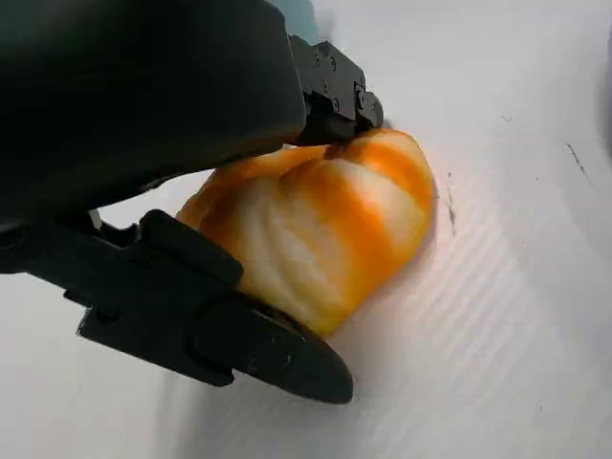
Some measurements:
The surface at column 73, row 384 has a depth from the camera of 8 inches.
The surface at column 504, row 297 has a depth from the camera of 5 inches.
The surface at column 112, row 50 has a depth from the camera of 2 inches.
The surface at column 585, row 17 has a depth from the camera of 6 inches.
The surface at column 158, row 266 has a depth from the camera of 3 inches.
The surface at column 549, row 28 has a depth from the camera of 7 inches.
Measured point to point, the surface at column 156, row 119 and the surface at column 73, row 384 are 8 inches apart.
